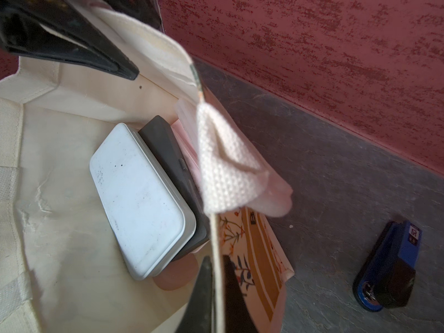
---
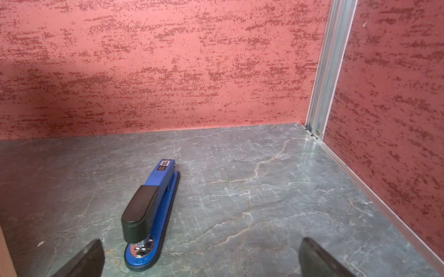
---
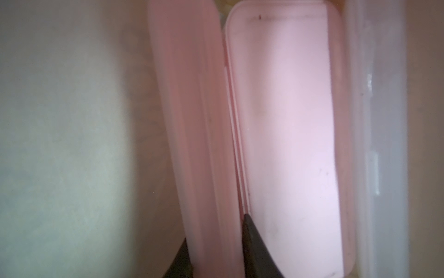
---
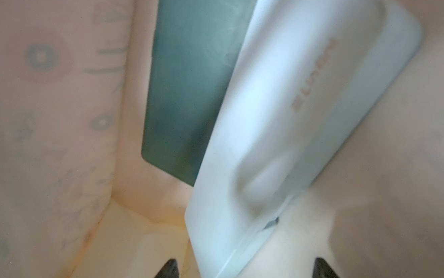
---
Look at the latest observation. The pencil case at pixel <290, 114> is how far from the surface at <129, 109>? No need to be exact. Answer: 144 mm
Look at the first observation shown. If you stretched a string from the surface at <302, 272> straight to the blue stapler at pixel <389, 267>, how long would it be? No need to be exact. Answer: 119 mm
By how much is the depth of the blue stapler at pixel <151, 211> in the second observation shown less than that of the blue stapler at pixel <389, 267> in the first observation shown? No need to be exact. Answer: 74 mm
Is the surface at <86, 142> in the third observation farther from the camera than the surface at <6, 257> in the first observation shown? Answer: no
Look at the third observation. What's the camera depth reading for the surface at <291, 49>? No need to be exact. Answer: 93 mm
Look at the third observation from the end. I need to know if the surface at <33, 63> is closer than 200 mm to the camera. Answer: no
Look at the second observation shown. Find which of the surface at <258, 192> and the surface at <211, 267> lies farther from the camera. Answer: the surface at <258, 192>
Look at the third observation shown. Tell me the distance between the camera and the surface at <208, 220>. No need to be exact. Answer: 77 mm
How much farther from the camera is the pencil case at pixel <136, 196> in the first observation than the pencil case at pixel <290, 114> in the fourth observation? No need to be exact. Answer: 129 mm
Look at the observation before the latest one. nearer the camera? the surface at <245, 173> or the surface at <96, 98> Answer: the surface at <96, 98>
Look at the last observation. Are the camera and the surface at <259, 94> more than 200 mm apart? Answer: no
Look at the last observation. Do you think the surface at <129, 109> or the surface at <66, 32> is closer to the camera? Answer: the surface at <66, 32>
